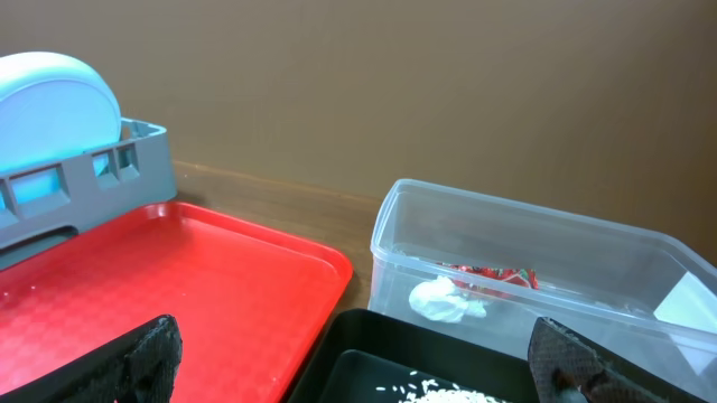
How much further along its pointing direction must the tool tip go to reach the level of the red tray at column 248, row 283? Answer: In the pointing direction, the distance still to close between the jaws and the red tray at column 248, row 283 is 24.3 cm.
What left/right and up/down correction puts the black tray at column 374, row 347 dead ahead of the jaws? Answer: The sideways and vertical offset from the gripper's axis to the black tray at column 374, row 347 is 1.6 cm to the right and 18.2 cm down.
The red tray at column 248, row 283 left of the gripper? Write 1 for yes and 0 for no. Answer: 1
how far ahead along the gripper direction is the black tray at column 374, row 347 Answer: Only counting the approach direction, the black tray at column 374, row 347 is forward of the fingertip plane by 16.8 cm.
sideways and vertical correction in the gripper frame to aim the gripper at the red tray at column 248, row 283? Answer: To center the red tray at column 248, row 283 on the tool axis, the gripper moves 11.6 cm to the left and 17.1 cm down.
